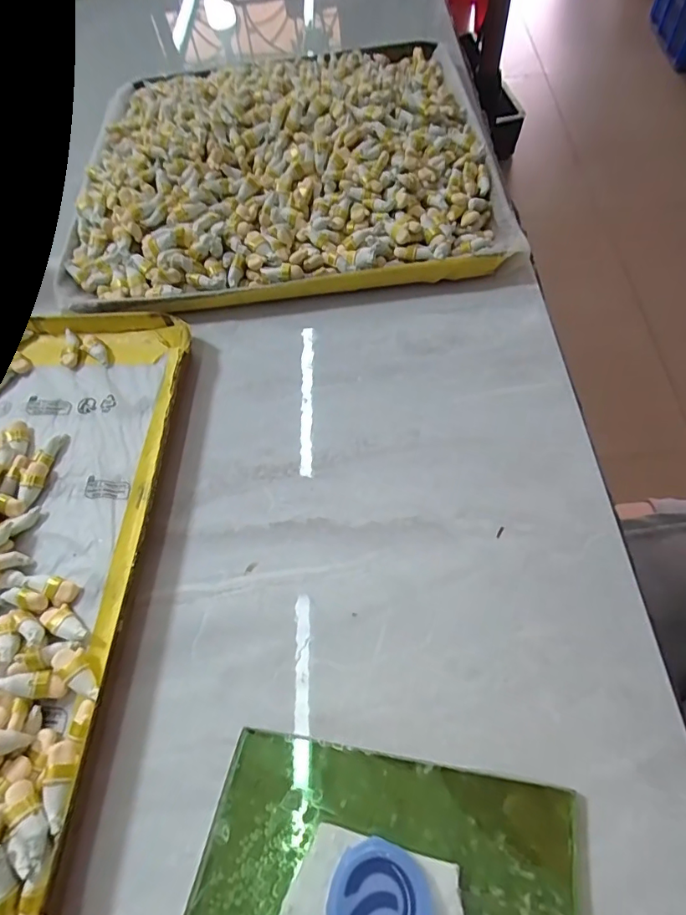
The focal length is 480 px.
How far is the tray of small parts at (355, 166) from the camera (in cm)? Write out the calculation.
Opposite edges: (56, 287), (522, 230)
True span ≈ 28.0 cm
Apparent span = √((522 - 56)² + (287 - 230)²) = 469 px
Depth = focal length × true span / apparent span = 480 × 28.0 / 469 = 28.7 cm
